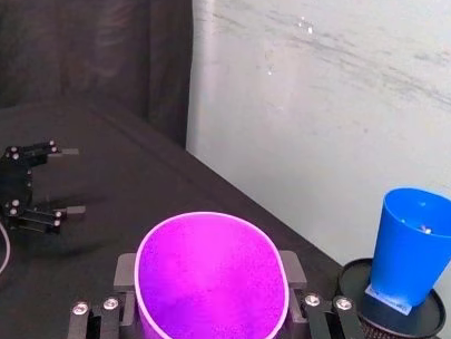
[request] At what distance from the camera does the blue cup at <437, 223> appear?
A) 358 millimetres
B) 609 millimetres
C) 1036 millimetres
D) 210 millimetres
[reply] A
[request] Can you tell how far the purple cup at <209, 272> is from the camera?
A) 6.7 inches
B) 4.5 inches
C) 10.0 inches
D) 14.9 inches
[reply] A
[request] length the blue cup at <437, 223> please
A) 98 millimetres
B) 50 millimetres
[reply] A
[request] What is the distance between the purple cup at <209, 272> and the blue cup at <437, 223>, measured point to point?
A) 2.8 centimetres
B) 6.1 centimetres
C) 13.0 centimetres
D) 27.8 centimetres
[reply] D
